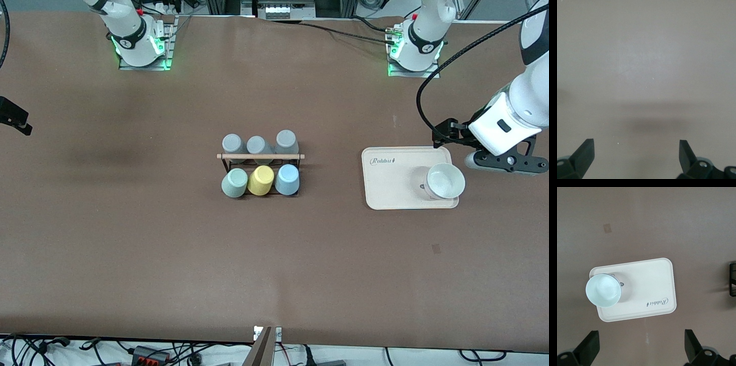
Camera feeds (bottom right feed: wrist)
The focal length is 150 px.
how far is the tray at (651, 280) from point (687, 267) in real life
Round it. 14 centimetres or so.
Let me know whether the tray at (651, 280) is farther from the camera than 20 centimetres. Yep
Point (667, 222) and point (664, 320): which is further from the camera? Looks like point (664, 320).
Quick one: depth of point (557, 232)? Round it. Roughly 51 centimetres.
